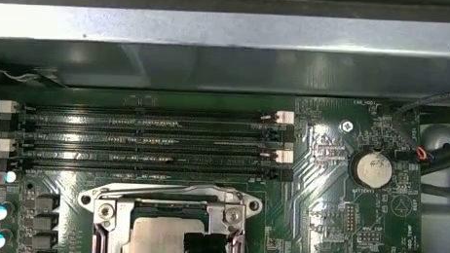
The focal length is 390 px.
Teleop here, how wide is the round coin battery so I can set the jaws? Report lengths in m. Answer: 0.023 m.
